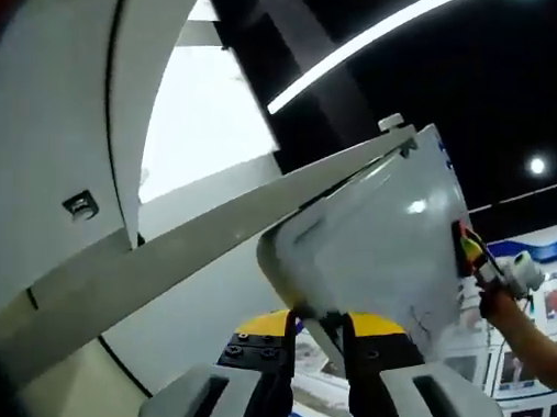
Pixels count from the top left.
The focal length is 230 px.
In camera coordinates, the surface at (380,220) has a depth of 0.17 meters.
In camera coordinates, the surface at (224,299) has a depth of 1.70 meters.
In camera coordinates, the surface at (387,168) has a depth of 0.21 meters.
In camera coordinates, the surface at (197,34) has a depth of 2.38 meters.
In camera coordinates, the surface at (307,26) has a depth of 1.73 meters.
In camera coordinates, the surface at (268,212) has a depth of 0.11 meters.
